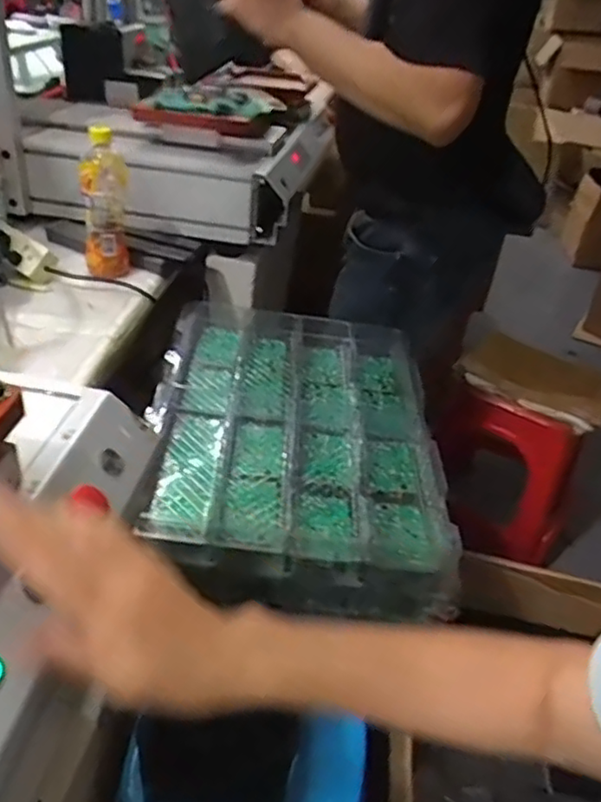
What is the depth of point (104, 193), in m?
0.94
